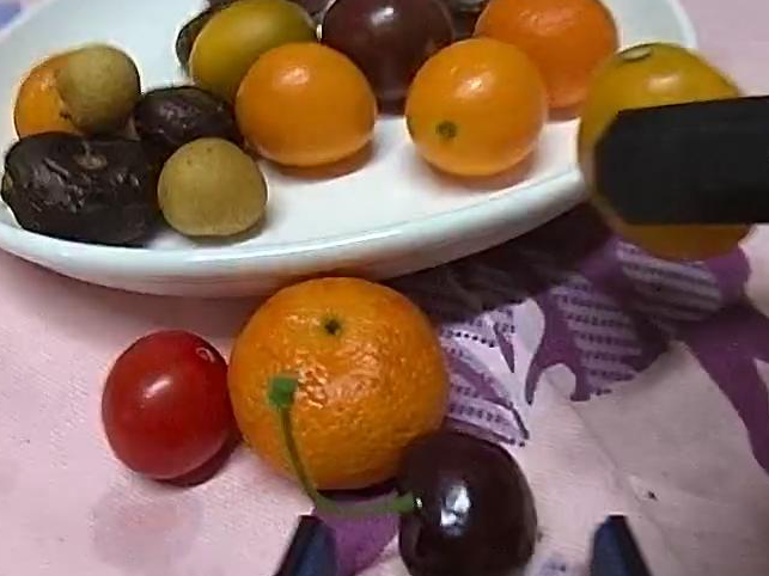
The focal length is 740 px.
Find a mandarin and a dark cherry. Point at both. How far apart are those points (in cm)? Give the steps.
Mandarin: at (340, 380), depth ≈ 13.3 cm
Dark cherry: at (468, 518), depth ≈ 12.5 cm
Gap across the image ≈ 3.3 cm
Depth gap = 13.3 - 12.5 = 0.8 cm
Total distance = sqrt(gap across the image^2 + depth gap^2) = sqrt(3.3^2 + 0.8^2) = 3.4 cm
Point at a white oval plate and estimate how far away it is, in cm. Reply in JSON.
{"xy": [136, 270], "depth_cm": 14.0}
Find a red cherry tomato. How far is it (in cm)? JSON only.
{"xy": [166, 404], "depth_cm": 13.7}
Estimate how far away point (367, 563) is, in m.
0.139
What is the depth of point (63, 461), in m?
0.150
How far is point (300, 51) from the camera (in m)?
0.185
